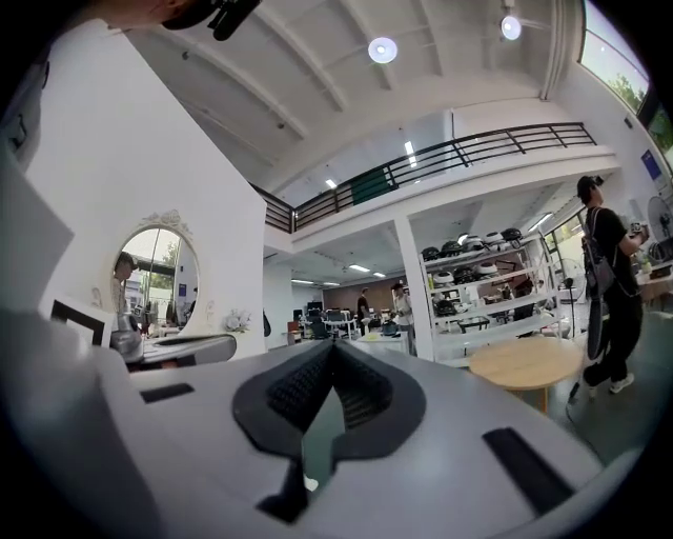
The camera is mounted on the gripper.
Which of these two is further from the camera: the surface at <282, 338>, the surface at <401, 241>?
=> The surface at <282, 338>
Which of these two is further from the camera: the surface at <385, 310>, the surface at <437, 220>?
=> The surface at <385, 310>
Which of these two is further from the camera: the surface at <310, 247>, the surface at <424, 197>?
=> The surface at <310, 247>
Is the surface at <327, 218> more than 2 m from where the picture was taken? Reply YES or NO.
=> YES
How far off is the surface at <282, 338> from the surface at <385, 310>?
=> Around 3.84 m
